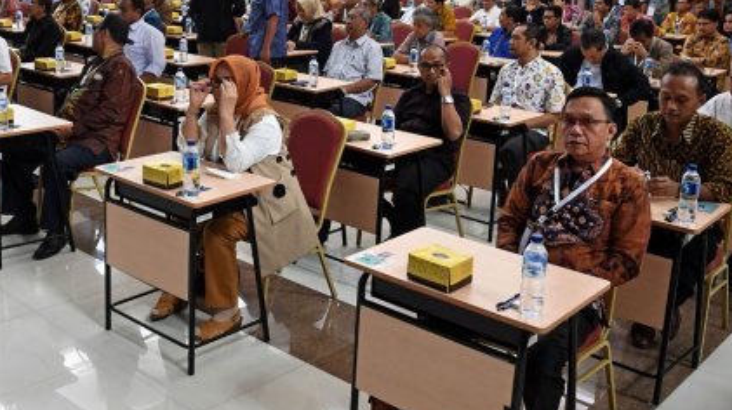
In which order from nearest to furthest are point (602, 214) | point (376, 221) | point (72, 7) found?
point (602, 214) < point (376, 221) < point (72, 7)

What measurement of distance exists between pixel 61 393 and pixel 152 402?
40 cm

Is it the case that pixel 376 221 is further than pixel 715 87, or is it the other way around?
pixel 715 87

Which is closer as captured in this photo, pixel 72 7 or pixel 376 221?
pixel 376 221

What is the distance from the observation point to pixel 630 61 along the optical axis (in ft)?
23.5

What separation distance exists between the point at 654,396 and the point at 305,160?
2.09m

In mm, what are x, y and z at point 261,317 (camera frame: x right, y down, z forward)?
(-525, 562, 4528)

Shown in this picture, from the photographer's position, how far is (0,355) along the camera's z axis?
4161 mm

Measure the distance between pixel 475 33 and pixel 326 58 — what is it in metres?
3.44

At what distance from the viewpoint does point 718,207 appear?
428cm

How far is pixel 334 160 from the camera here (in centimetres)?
478

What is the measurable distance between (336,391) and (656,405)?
1417 mm

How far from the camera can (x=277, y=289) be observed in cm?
515

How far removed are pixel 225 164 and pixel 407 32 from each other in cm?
664

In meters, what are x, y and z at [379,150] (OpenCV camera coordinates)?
(0.08, -0.31, 5.04)

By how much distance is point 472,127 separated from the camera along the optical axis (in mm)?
6259

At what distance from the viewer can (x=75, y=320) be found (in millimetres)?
4595

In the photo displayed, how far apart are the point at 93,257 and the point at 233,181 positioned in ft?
5.53

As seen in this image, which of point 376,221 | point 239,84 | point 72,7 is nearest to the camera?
point 239,84

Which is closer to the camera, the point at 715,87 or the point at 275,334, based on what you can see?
the point at 275,334

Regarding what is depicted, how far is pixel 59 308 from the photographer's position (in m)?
4.72

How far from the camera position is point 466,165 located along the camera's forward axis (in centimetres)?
626

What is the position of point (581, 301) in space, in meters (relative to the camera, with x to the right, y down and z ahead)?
(0.71, 0.32, 3.07)
